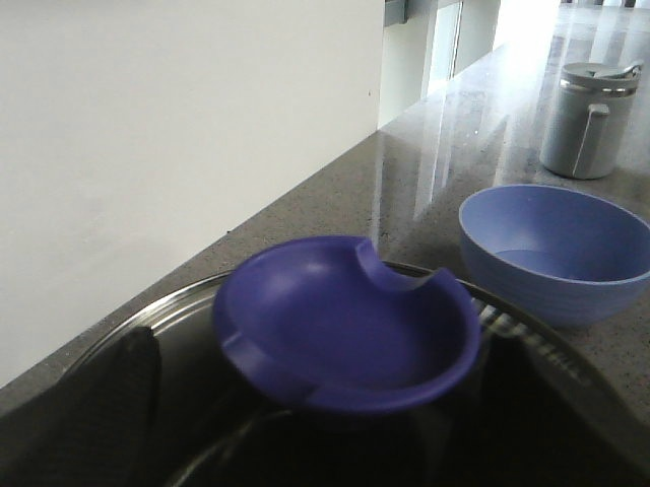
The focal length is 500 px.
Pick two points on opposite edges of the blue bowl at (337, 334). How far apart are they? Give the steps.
Real size ≈ 6.0 cm
Edge pixels: (213, 307), (477, 342)
Size in the image = √((477 - 213)² + (342 - 307)²) = 266 px
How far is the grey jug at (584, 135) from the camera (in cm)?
58.1
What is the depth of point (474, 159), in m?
0.669
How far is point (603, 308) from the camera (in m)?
0.349
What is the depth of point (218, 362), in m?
0.206
